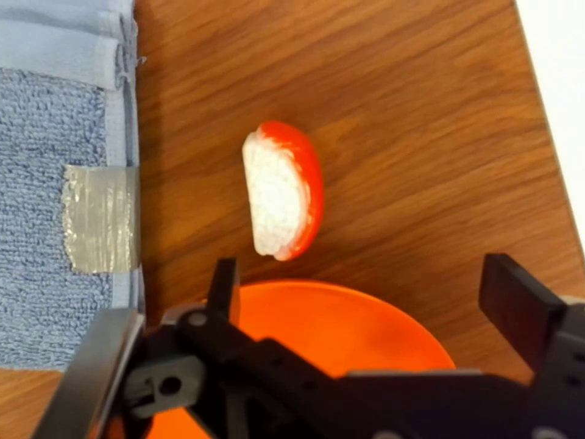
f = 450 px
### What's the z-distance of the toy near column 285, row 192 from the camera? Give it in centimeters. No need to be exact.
Approx. 18cm.

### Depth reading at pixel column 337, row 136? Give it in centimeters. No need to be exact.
Approx. 20cm.

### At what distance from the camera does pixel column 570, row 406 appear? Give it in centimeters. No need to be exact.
Approx. 8cm.

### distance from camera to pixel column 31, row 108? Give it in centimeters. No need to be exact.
Approx. 17cm.

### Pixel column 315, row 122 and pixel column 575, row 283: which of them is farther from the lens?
Pixel column 575, row 283.

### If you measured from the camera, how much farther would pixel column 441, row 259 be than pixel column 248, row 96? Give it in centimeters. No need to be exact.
Approx. 3cm.

